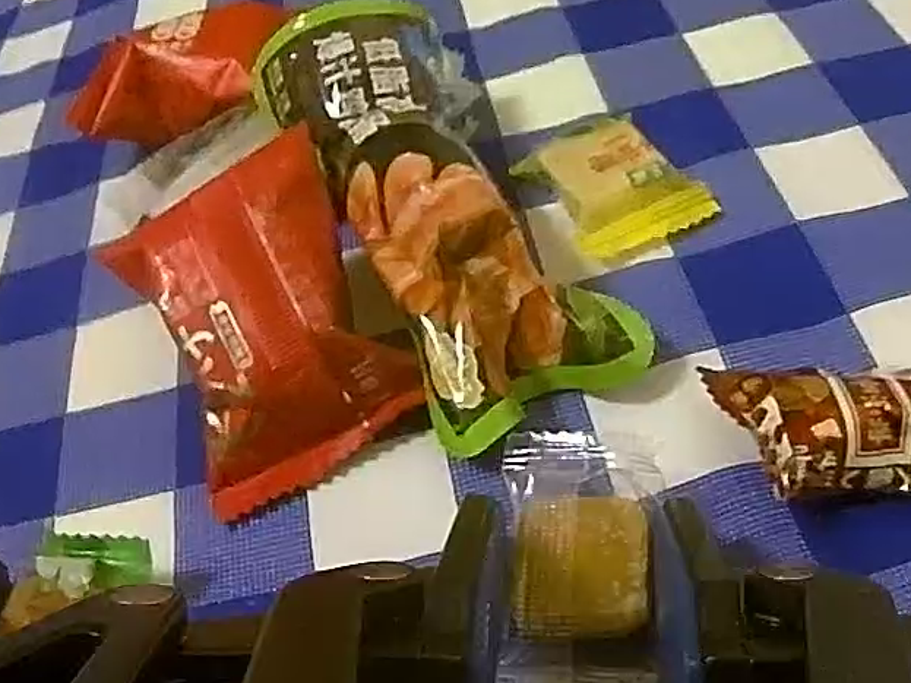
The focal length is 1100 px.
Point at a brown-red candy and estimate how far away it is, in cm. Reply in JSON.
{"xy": [873, 427], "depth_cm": 17.5}
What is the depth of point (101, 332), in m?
0.238
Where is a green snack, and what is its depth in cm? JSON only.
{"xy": [91, 559], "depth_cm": 18.6}
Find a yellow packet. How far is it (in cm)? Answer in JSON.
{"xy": [617, 186], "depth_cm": 23.5}
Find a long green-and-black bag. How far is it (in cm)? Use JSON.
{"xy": [435, 230], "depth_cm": 20.2}
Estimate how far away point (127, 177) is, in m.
0.282
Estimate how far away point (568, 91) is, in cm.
28.1
